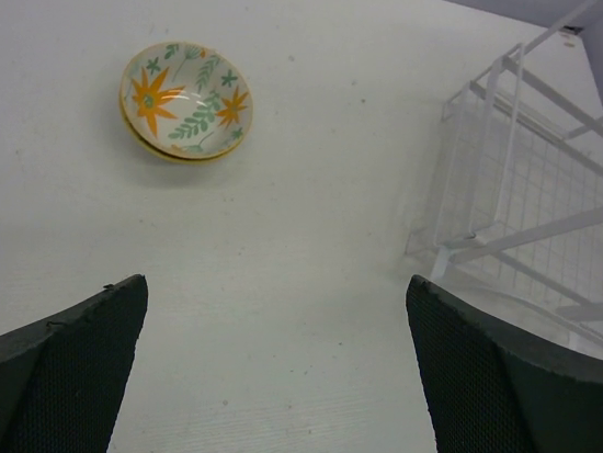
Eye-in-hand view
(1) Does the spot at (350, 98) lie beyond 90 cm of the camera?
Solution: nope
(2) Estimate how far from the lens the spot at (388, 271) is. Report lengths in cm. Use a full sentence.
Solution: The range from the camera to the spot at (388, 271) is 51.0 cm.
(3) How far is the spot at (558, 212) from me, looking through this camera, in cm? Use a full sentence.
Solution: Looking through the camera, the spot at (558, 212) is about 66.3 cm away.
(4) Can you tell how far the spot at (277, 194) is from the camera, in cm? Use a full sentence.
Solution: Relative to the camera, the spot at (277, 194) sits at a depth of 47.8 cm.
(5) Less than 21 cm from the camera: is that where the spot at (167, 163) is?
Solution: nope
